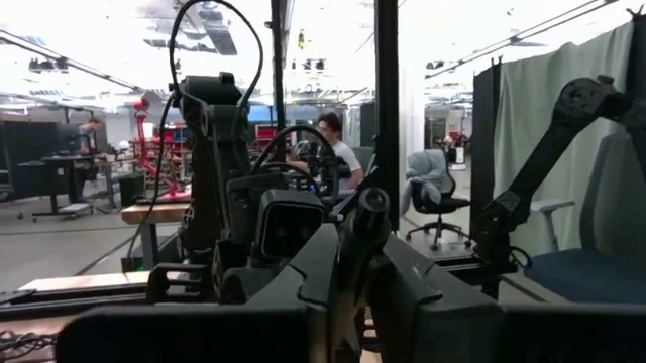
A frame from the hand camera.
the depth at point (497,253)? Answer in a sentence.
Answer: The scene depth at point (497,253) is 0.68 metres.
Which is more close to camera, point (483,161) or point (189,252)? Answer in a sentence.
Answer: Between point (189,252) and point (483,161), the nearer to the camera turns out to be point (189,252).
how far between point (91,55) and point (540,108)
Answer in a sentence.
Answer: As the crow flies, point (91,55) to point (540,108) is 5.45 metres.
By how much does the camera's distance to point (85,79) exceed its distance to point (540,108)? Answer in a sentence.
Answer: The depth of point (85,79) minus the depth of point (540,108) comes out to 2.30 metres.
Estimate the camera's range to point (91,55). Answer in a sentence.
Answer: From the viewpoint of this photo, point (91,55) is 4.52 metres away.
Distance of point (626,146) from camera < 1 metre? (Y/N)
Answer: N
